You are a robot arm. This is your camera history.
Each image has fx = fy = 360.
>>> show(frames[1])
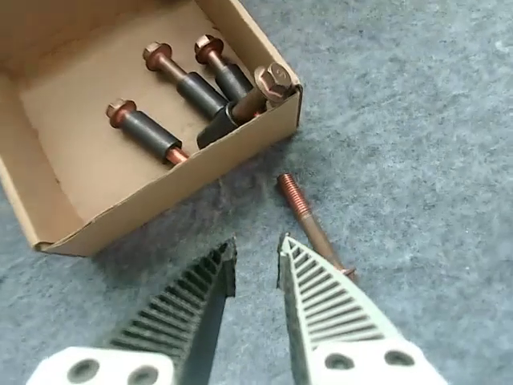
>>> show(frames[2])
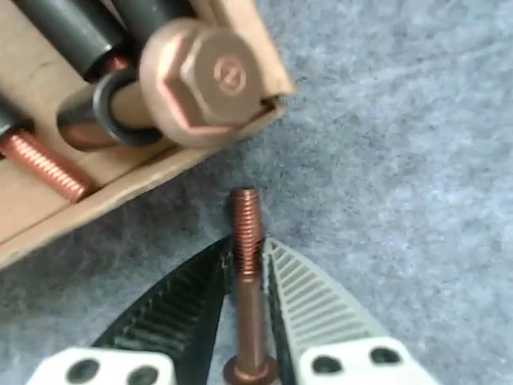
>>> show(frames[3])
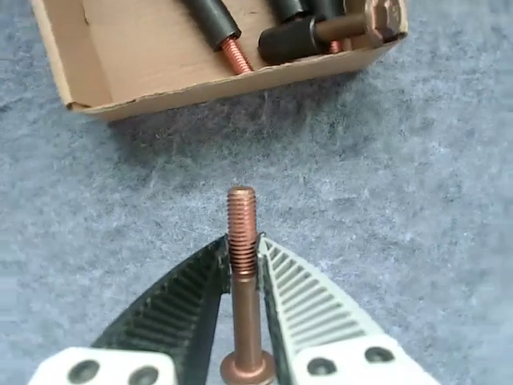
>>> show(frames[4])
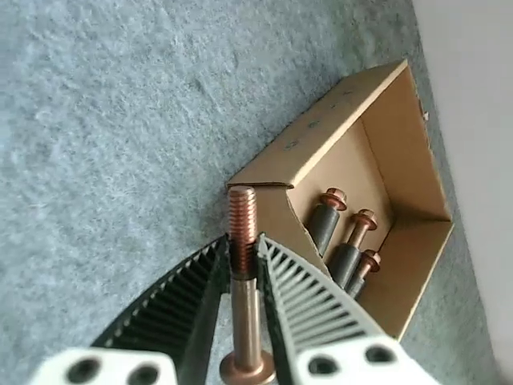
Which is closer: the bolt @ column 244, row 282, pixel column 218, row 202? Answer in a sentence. That's the bolt @ column 244, row 282.
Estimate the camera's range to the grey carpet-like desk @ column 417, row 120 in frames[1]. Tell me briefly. Somewhere near 22.6 cm.
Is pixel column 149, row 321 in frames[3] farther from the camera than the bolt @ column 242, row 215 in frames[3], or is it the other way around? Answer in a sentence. That would be the bolt @ column 242, row 215 in frames[3].
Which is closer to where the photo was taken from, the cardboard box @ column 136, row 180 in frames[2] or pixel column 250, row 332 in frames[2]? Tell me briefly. Should be the cardboard box @ column 136, row 180 in frames[2].
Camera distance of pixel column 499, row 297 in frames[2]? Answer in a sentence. Its depth is about 12.9 cm.
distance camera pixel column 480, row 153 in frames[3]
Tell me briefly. Estimated at 21.6 cm.
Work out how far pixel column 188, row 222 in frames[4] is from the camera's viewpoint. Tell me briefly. Close to 19.5 cm.
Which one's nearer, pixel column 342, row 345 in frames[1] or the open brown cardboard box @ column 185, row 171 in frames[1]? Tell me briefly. pixel column 342, row 345 in frames[1]
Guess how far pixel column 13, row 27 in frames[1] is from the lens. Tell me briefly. Roughly 22.9 cm from the viewpoint.
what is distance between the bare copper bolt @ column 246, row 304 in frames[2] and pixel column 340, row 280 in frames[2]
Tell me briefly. Roughly 3.4 cm in a straight line.
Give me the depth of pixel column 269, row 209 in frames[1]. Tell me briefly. Depth: 21.9 cm.
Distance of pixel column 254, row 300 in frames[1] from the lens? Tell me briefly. 20.6 cm.
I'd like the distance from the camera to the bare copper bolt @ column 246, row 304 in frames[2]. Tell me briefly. Roughly 12.1 cm from the viewpoint.
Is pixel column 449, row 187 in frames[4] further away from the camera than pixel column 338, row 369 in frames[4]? Yes
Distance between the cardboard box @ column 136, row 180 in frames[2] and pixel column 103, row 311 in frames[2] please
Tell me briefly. 8.1 cm or so.
